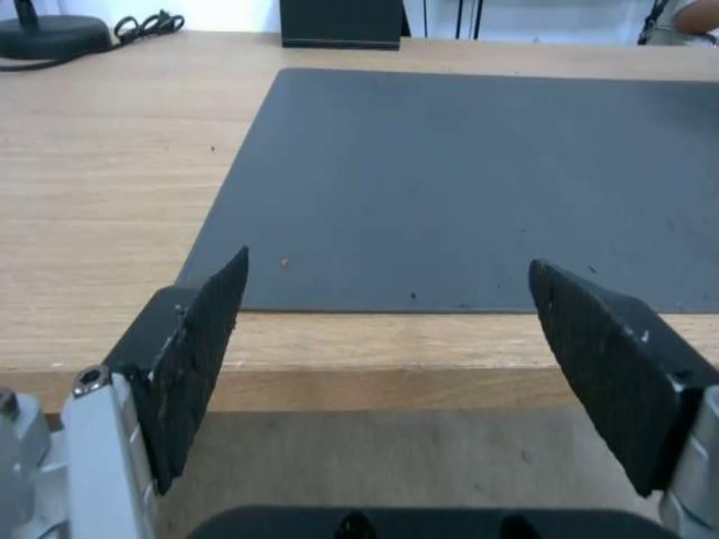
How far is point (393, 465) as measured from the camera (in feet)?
3.327

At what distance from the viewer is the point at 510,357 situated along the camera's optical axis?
17.1cm

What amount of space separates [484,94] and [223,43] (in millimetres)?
439

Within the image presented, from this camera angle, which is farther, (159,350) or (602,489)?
(602,489)

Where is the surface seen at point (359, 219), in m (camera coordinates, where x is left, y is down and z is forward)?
(-0.001, -0.025, 0.238)

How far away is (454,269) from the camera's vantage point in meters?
0.205

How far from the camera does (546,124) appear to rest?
0.364 meters

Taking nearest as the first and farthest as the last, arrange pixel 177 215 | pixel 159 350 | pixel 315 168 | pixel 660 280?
pixel 159 350 → pixel 660 280 → pixel 177 215 → pixel 315 168

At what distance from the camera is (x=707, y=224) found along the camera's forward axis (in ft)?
0.783

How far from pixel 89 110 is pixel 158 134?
10.5 cm

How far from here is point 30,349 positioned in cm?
16.2

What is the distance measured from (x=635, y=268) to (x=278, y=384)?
0.205m

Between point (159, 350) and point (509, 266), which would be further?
point (509, 266)

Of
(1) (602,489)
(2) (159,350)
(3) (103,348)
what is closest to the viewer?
(2) (159,350)

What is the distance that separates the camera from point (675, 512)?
7.3 centimetres

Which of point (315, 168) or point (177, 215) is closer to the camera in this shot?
point (177, 215)

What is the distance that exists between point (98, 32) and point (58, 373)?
548mm

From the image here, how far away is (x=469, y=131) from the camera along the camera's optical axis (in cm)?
34.6

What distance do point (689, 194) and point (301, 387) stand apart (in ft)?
0.979

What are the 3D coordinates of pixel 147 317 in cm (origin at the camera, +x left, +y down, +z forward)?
(5.2, 0.9, 9.0)

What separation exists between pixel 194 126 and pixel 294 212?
6.73 inches

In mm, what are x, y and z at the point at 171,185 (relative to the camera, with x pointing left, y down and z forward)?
(137, -47, 266)

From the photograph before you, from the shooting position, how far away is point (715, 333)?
17.6 cm
